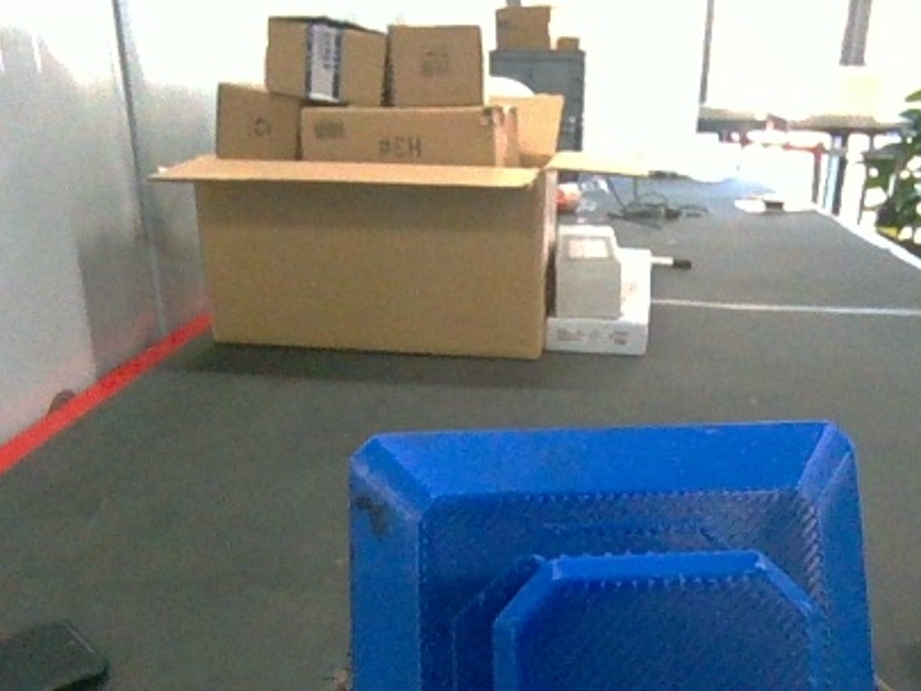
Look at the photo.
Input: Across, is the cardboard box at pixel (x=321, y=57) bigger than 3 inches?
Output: Yes.
